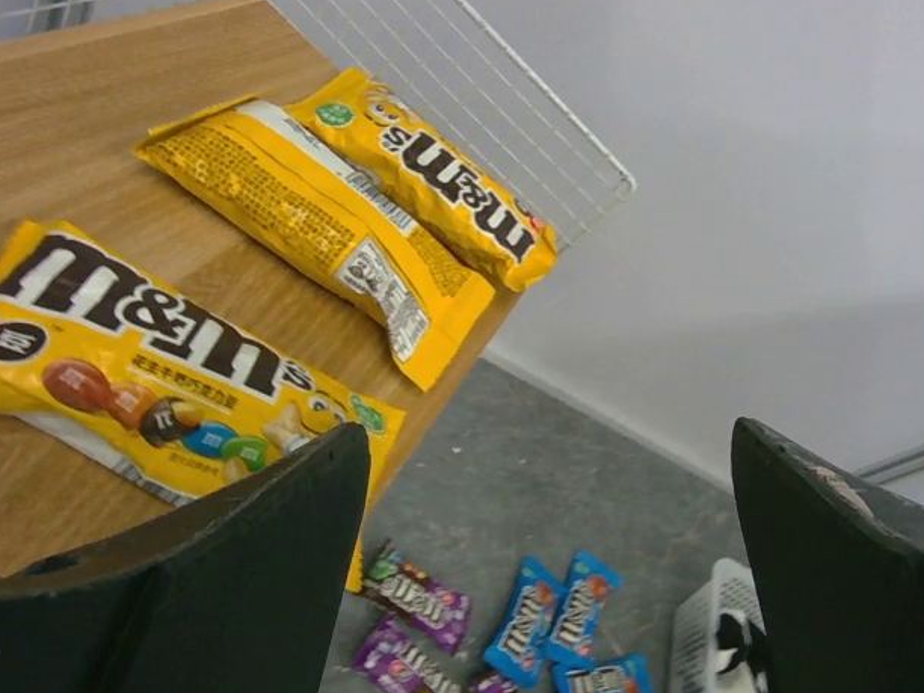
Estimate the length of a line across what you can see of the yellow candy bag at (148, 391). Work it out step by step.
Physical size ≈ 5.0 cm
Edges: (116, 470), (186, 300)
Size in the image = √((186 - 116)² + (470 - 300)²) = 184 px
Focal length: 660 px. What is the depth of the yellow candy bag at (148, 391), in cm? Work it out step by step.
Distance from the camera = focal length · physical size / size in the image = 660 · 5.0 / 184 = 17.9 cm
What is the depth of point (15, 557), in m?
0.153
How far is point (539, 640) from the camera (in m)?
0.691
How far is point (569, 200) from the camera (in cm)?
32.5
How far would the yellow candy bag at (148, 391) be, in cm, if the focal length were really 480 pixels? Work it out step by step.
Distance from the camera = focal length · physical size / size in the image = 480 · 5.0 / 184 = 13.0 cm
